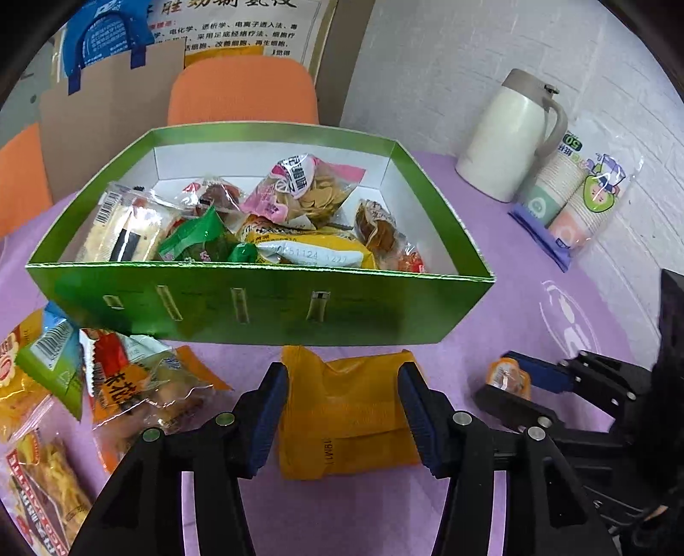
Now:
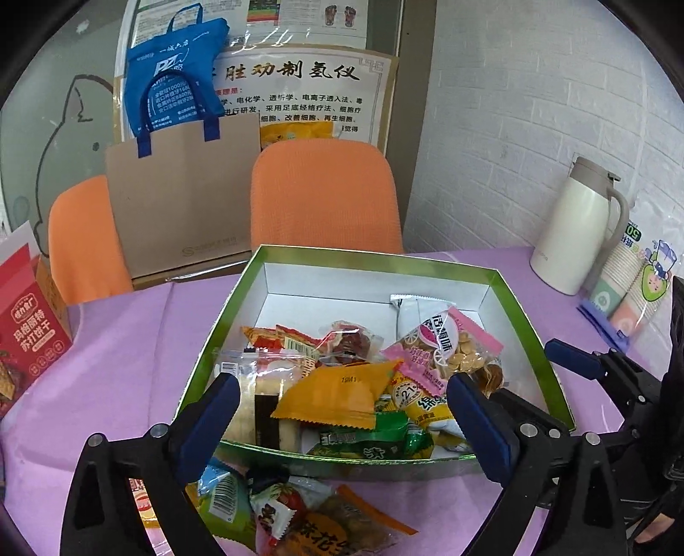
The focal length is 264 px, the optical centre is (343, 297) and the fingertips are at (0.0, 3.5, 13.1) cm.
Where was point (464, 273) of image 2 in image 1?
[357, 142]
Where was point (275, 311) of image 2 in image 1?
[162, 191]
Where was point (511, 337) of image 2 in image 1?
[413, 206]
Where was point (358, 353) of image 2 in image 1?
[215, 203]
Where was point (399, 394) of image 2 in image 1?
[243, 230]
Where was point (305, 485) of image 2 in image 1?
[136, 338]
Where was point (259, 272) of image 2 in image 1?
[148, 155]
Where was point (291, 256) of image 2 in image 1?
[181, 136]
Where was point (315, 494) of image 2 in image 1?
[143, 348]
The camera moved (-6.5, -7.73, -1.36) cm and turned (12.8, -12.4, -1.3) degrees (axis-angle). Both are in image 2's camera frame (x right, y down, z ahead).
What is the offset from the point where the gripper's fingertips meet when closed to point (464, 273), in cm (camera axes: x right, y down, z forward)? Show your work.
Match in image 1: (357, 142)
Lens distortion: too large to triangulate
Estimated depth ~ 27.3 cm
Right of the camera ~ 13.6 cm
Down from the camera ~ -2.8 cm
Offset = (right, down, depth) - fingertips = (13.6, -2.8, 27.3) - (0.0, 3.5, 13.1) = (13.6, -6.3, 14.2) cm
Would the fingertips close on that exact spot? no
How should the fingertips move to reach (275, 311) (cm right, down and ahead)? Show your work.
Match in image 1: (162, 191)
Lens distortion: too large to triangulate
Estimated depth ~ 28.0 cm
Right of the camera = (x - centre x) * depth / focal length = (275 - 343) * 28.0 / 264 = -7.2 cm
Down from the camera = (y - centre y) * depth / focal length = (311 - 297) * 28.0 / 264 = 1.5 cm
Offset = (right, down, depth) - fingertips = (-7.2, 1.5, 28.0) - (0.0, 3.5, 13.1) = (-7.2, -2.0, 14.9) cm
Would the fingertips close on that exact spot? no
